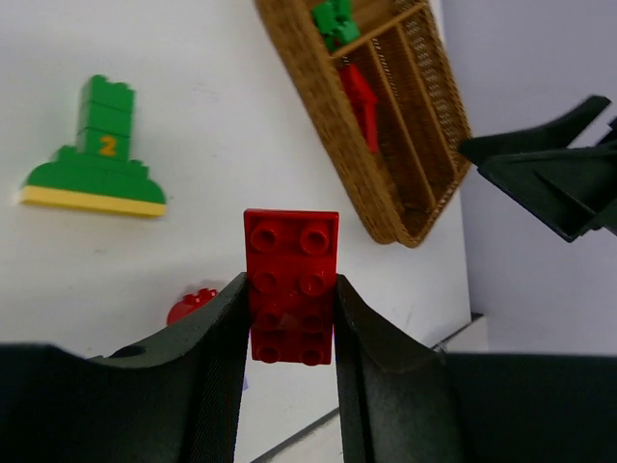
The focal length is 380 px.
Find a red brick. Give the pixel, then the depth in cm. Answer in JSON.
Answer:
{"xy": [291, 255], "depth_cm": 12.8}

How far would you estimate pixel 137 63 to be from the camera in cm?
32.5

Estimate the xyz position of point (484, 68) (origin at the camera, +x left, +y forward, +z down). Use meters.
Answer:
(-0.341, 0.720, -0.318)

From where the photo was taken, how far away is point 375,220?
51.2cm

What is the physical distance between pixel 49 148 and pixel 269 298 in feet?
0.804

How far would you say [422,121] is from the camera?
583 millimetres

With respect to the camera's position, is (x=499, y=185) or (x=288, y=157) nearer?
(x=499, y=185)

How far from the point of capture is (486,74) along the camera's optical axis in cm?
72.0

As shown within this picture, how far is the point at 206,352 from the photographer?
3.07 inches

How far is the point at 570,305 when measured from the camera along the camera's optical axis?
678 millimetres

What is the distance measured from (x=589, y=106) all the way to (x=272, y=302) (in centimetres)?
32.6

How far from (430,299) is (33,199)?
58.4cm

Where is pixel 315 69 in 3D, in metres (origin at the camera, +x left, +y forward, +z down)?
(-0.010, 0.419, -0.183)

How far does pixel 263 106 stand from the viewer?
420mm

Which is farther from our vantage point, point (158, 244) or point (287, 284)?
point (158, 244)

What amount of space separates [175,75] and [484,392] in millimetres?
381

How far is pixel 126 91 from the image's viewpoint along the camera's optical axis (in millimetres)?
289

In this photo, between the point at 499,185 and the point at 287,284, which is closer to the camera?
the point at 287,284
